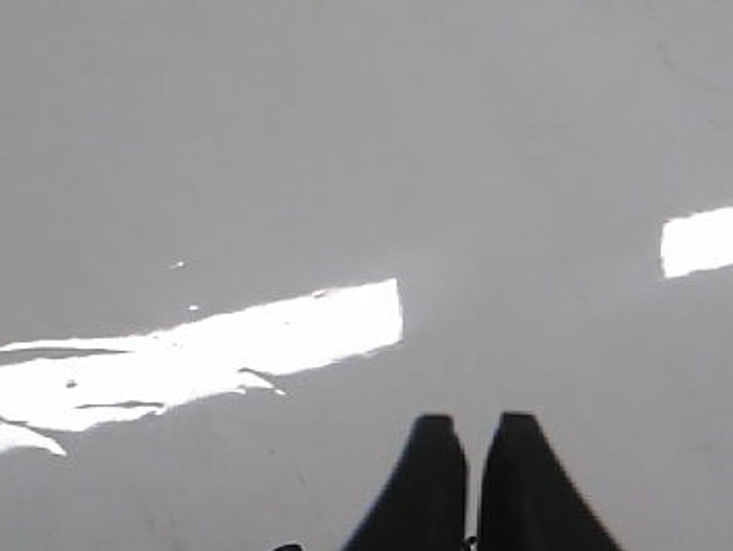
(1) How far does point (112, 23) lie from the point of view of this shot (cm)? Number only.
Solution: 41.2
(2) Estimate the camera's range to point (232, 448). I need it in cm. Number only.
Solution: 34.4
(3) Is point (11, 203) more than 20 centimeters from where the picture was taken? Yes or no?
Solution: yes
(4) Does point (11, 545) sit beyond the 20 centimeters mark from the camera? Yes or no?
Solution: yes
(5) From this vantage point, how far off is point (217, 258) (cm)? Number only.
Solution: 37.7
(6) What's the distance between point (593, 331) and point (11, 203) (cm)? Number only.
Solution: 22.8
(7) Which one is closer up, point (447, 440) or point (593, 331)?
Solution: point (447, 440)
